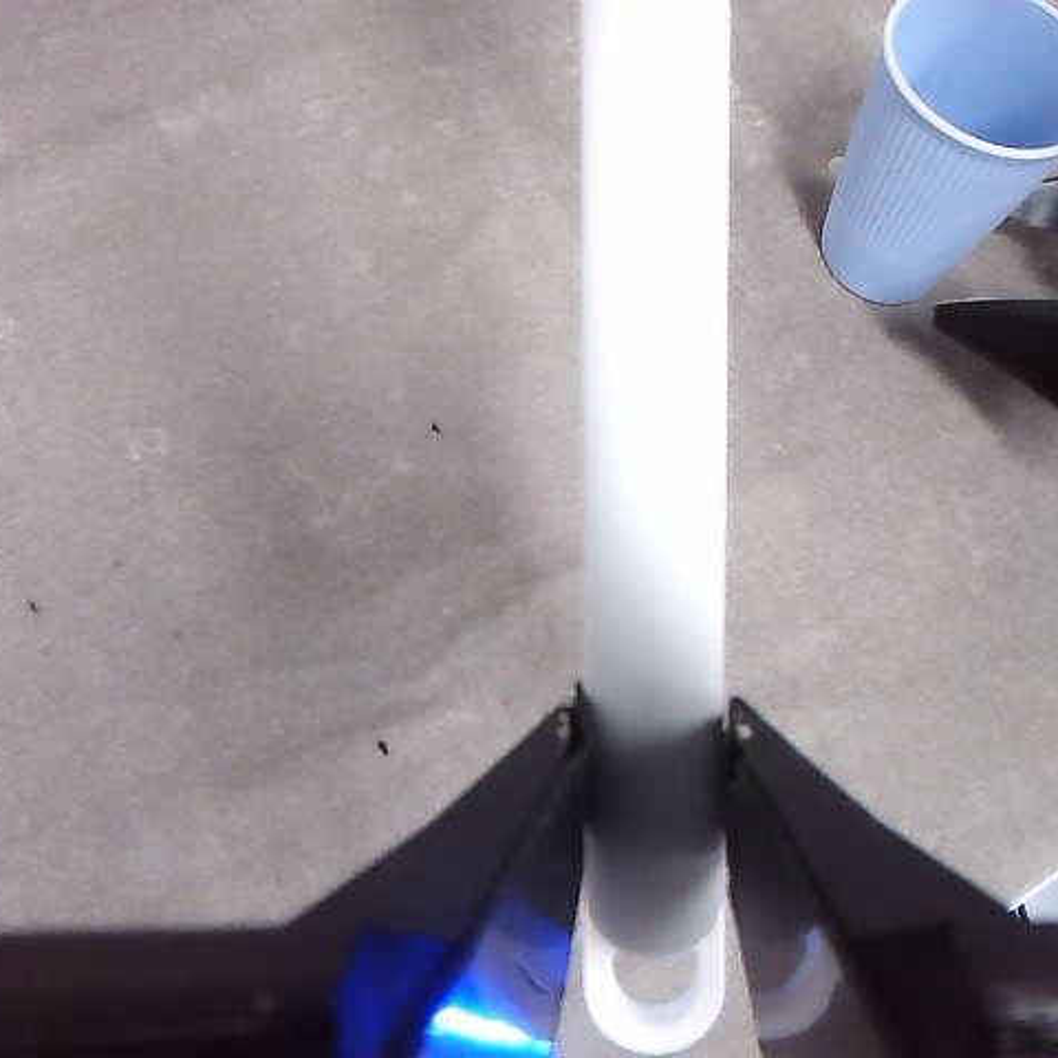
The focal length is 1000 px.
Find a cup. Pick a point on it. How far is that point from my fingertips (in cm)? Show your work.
Where the fingertips would meet: pixel (653, 732), depth ≈ 13.3 cm
Cup: pixel (955, 155), depth ≈ 34.7 cm
Ahead = object depth - fingertip depth = 34.7 - 13.3 = 21.4 cm
Right of the fingertips ≈ 10.4 cm
Down from the fingertips ≈ -15.7 cm
Distance = √(ahead² + right² + down²) = √(21.4² + 10.4² + (-15.7)²) = 28.5 cm
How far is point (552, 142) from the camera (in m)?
0.443
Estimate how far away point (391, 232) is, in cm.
41.1
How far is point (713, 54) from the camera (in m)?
0.114
